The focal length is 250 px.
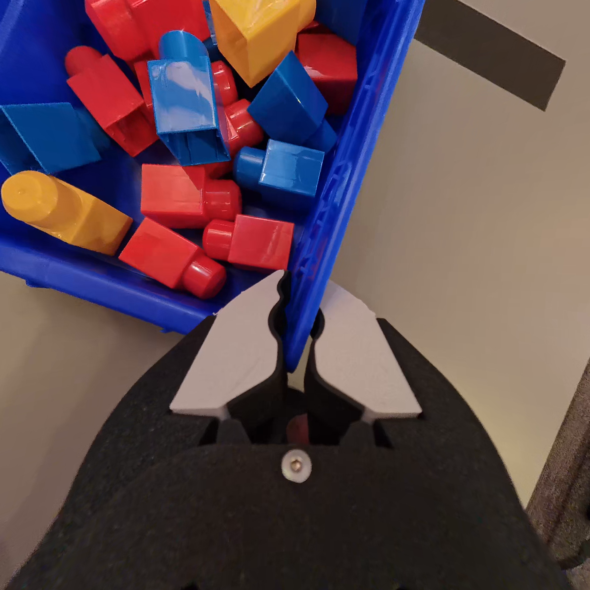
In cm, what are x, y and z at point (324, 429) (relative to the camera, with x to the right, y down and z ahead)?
(2.0, 9.4, 17.2)

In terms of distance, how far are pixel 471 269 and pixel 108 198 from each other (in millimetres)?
280

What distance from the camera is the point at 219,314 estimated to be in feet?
0.308

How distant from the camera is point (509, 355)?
0.195 metres

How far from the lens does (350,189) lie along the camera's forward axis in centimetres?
9.4

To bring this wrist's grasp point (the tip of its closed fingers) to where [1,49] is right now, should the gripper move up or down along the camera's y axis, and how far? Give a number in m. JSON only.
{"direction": "up", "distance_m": 0.117}

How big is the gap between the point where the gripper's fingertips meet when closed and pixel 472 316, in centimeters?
15.1

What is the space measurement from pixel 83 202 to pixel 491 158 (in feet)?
0.947

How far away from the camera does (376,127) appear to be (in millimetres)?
94

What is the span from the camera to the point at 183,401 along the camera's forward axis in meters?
0.064

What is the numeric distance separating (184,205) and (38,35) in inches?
4.70

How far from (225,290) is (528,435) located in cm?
25.9

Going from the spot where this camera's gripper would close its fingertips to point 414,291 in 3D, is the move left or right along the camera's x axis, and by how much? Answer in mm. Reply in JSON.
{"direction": "right", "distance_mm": 92}

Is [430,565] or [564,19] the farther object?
[564,19]

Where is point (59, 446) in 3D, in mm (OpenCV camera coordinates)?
(-169, 108, 177)

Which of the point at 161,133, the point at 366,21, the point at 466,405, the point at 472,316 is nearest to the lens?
the point at 466,405

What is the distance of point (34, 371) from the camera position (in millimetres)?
178

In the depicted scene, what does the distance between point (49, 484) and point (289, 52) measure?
1.053 feet

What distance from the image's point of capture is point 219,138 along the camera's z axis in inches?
5.65

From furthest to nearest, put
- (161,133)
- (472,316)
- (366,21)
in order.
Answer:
(472,316), (366,21), (161,133)

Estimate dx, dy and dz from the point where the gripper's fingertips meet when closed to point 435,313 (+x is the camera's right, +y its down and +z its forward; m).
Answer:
(0.109, 0.025, 0.051)

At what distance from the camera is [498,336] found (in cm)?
19.5

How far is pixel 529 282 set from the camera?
198mm

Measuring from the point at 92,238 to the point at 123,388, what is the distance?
0.352 feet

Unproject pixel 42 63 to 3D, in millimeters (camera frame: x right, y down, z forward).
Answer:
(-148, -135, 145)

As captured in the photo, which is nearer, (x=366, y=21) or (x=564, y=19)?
(x=366, y=21)
